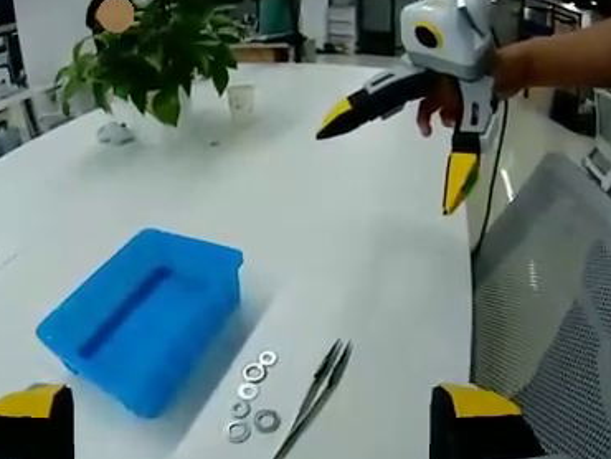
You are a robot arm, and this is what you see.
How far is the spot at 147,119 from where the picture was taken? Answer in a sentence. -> In this image, the depth of the spot at 147,119 is roughly 26.5 inches.
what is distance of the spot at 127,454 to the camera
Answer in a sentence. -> The estimated depth of the spot at 127,454 from the camera is 7.6 inches.
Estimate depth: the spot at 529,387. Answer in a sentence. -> The picture puts the spot at 529,387 at a depth of 9.8 inches.
